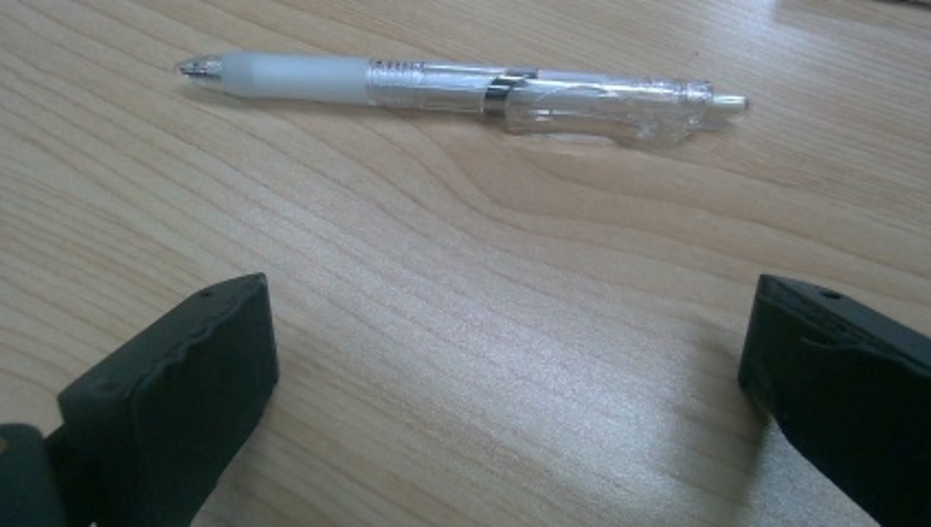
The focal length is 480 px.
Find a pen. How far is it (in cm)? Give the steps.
Pixel: (644, 110)
Opposite edges: (182, 75), (732, 116)
Size in the image = √((732 − 182)² + (116 − 75)²) = 552 px
Actual size ≈ 14.5 cm
Distance = focal length × actual size ÷ size in the image = 480 × 14.5 ÷ 552 = 12.6 cm
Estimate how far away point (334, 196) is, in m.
0.12
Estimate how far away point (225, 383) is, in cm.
6.9
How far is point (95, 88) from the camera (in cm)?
13.3
